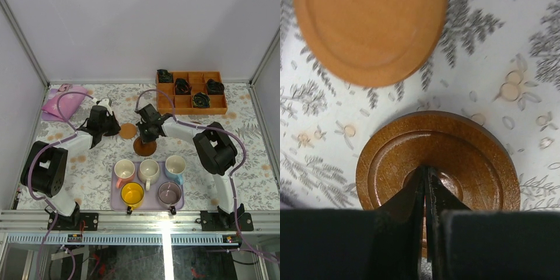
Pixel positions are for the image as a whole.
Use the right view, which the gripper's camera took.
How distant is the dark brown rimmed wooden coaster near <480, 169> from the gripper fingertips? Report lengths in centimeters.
Approximately 3.5 cm
